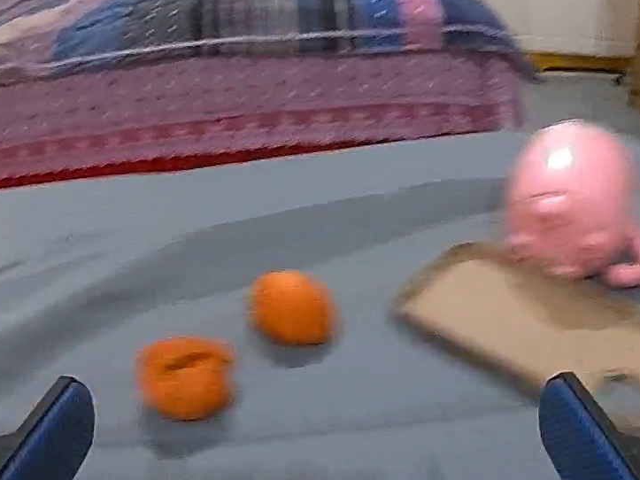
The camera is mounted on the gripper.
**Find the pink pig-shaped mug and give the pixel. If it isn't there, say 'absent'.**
(574, 205)

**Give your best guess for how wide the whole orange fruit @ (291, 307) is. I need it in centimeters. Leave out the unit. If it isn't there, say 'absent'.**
4.1

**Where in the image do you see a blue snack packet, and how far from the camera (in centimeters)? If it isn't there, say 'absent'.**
absent

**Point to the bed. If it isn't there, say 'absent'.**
(154, 64)

